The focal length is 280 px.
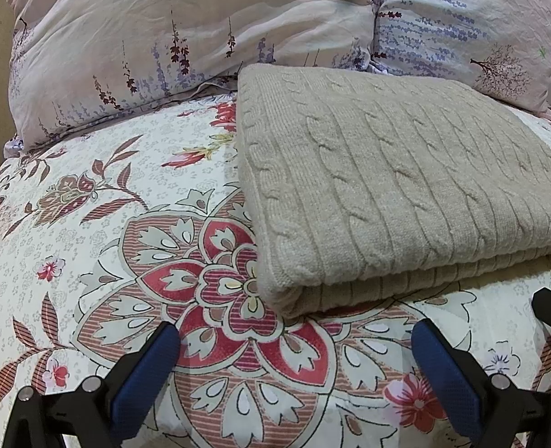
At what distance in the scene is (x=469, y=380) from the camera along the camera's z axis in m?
0.055

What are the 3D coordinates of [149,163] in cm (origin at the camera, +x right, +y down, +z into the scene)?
(-10.4, -5.1, 21.0)

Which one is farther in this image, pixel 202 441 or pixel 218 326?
pixel 218 326

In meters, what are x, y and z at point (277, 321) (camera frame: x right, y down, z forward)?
(0.001, 0.041, 0.112)

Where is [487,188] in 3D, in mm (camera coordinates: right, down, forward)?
(97, -19, 100)

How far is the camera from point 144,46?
229mm

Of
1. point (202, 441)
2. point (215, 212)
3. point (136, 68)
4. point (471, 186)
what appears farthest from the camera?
point (136, 68)

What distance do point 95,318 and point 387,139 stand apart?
170 millimetres

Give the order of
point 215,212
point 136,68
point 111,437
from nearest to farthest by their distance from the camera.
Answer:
point 111,437
point 215,212
point 136,68

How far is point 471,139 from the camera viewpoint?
12.9 centimetres

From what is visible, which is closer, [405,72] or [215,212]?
[215,212]

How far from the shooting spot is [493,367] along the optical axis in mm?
83

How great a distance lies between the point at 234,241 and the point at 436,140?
0.391 ft

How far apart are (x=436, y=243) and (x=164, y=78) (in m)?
0.306

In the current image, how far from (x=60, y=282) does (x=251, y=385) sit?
135 mm

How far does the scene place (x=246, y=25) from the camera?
0.243 meters

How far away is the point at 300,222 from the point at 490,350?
10.6cm

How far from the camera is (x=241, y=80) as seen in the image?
19.6 centimetres

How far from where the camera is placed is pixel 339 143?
0.388 feet

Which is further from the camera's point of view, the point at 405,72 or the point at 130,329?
the point at 405,72

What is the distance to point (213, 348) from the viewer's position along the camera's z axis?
10.5 cm

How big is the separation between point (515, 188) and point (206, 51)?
0.975 ft

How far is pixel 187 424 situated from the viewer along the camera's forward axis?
83 mm
